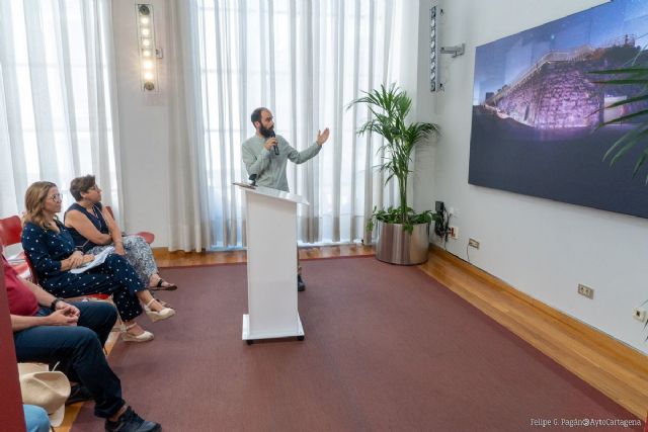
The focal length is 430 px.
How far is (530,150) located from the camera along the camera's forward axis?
327 cm

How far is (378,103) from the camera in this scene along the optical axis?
4.46m

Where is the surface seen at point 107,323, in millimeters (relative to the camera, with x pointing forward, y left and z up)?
(2221, 1115, -554)

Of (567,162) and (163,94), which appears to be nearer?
(567,162)

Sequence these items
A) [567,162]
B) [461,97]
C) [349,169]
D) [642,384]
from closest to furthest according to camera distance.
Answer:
[642,384]
[567,162]
[461,97]
[349,169]

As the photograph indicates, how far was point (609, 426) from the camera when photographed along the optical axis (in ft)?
6.58

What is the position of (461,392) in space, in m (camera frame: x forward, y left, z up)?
(2.28, -0.73, -0.93)

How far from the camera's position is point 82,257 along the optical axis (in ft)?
8.53

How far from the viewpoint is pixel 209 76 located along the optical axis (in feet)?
14.8

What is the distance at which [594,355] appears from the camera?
8.61ft

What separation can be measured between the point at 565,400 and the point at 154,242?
160 inches

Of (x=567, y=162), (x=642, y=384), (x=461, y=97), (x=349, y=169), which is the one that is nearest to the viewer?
(x=642, y=384)

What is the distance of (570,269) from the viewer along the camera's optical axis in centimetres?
302

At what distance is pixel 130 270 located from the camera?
2.81m

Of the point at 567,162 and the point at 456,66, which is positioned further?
the point at 456,66

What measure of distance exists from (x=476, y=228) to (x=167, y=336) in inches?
113

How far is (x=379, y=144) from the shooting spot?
16.5ft

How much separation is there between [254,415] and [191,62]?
141 inches

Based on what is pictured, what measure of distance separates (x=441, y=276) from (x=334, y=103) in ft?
7.26

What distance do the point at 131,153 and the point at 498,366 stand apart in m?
3.97

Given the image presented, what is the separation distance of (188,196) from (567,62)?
3665mm

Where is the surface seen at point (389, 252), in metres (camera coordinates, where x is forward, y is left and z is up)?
(4.52, -0.69, -0.38)
